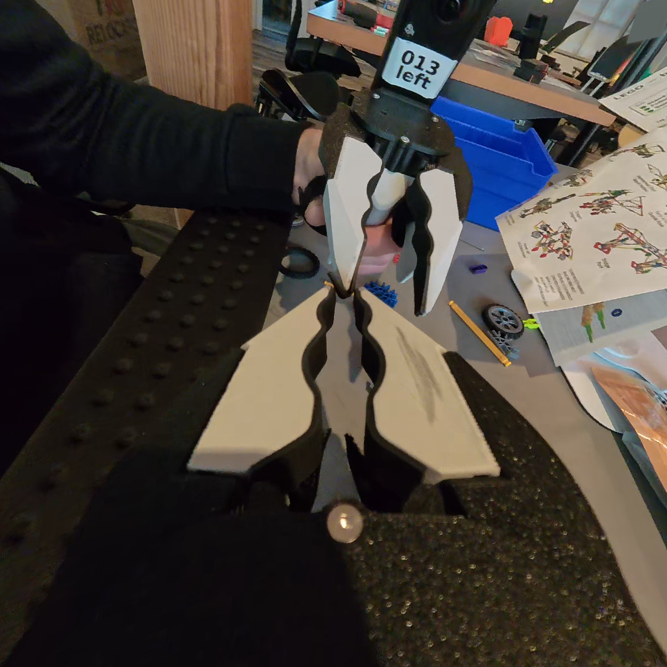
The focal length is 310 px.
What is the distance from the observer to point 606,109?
1.121ft

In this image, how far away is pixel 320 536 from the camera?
0.167 feet

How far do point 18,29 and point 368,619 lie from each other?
382 millimetres

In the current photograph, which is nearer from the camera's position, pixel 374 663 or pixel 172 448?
pixel 374 663

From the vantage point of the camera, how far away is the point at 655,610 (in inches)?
7.37

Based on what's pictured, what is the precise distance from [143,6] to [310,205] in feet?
2.389

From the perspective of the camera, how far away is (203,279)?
10.20 inches

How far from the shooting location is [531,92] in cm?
67.4

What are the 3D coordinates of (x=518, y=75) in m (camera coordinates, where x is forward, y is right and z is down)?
(0.713, 0.447, -0.623)

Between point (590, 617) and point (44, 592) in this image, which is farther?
point (44, 592)

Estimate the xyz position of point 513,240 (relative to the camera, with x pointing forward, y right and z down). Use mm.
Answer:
(262, 156, -81)

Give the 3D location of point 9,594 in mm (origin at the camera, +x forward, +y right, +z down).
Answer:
(134, -130, 105)

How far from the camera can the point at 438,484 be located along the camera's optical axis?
0.062m

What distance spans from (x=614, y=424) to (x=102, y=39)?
10.242 ft

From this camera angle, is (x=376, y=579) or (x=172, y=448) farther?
(x=172, y=448)

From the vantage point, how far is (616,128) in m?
1.143

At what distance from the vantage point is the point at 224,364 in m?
0.092

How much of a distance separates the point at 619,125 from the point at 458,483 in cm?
179.4

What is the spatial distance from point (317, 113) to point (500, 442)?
488 mm

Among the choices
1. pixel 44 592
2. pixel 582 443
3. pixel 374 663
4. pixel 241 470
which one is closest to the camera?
pixel 374 663

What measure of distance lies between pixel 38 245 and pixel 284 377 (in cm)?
28.2

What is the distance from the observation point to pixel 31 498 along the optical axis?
0.508 ft

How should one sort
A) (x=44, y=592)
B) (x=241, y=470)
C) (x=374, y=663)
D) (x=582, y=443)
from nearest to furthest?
(x=374, y=663) → (x=241, y=470) → (x=44, y=592) → (x=582, y=443)
